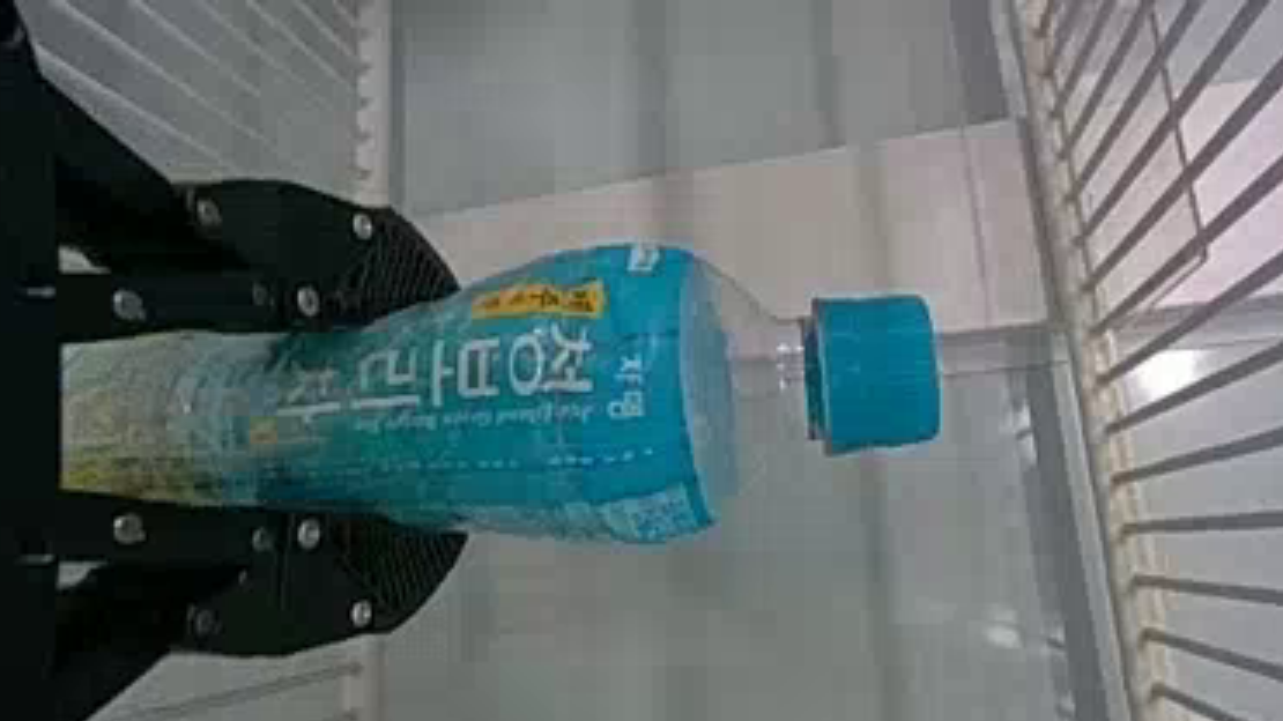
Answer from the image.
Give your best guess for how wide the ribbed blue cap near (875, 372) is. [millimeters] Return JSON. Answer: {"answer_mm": 23}
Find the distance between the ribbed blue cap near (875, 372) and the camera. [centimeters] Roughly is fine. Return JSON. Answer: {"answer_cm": 13}
